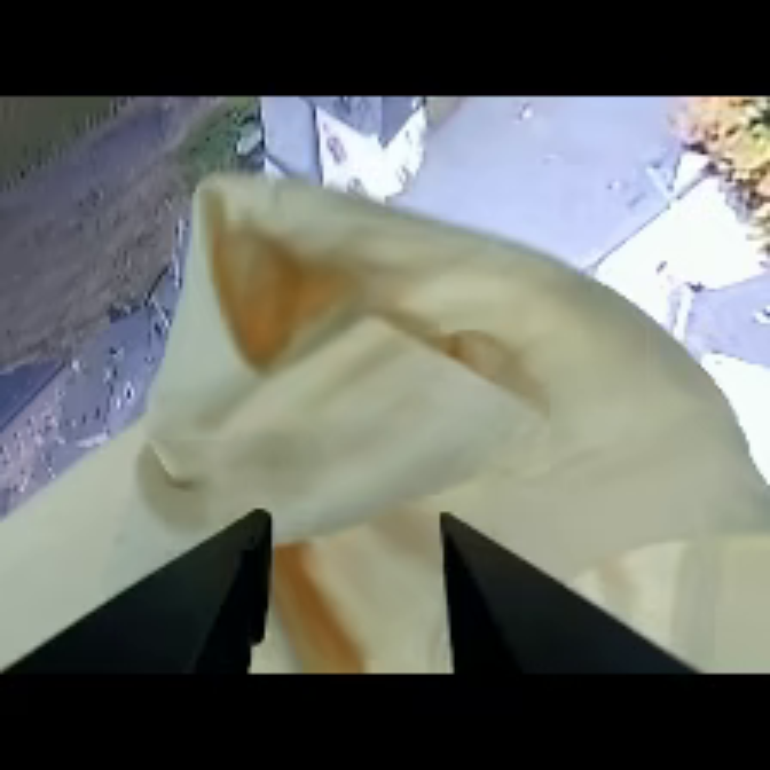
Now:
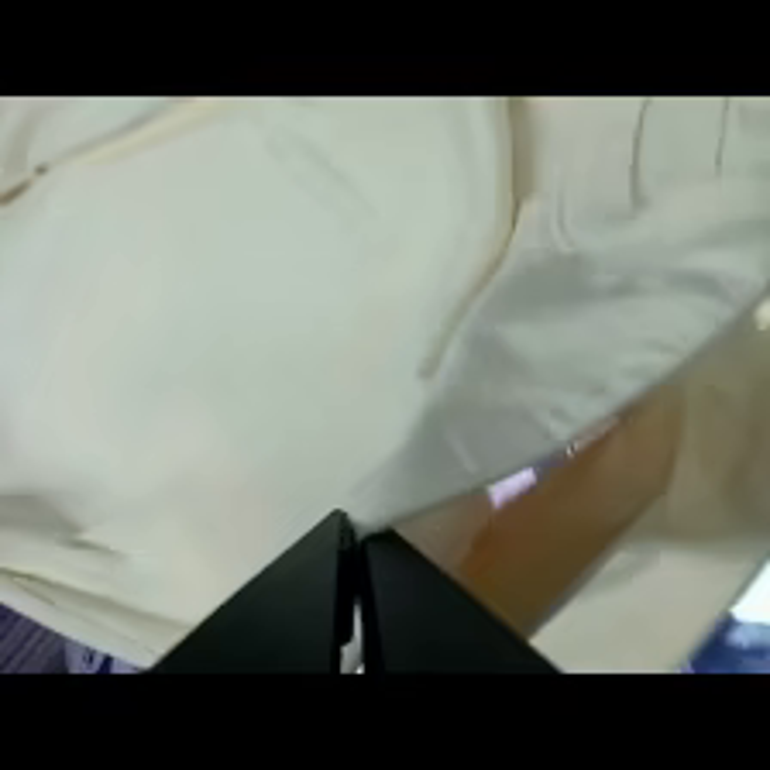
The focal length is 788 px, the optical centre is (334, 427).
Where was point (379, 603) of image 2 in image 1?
on the gripper
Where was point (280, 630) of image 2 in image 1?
on the gripper
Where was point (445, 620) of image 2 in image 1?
on the gripper
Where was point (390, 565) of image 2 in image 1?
on the gripper
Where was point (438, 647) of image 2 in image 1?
on the gripper
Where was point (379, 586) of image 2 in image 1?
on the gripper
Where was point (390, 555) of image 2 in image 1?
on the gripper
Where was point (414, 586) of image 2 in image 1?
on the gripper
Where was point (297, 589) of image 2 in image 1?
on the gripper
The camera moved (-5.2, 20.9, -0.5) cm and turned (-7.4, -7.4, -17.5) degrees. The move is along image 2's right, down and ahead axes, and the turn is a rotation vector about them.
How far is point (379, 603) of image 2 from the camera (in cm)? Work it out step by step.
Match in image 1: it moves with the camera, so can't triangulate
Estimated depth ≈ 12.4 cm
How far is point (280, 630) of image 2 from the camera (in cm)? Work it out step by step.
Match in image 1: it moves with the camera, so can't triangulate
Estimated depth ≈ 10.9 cm
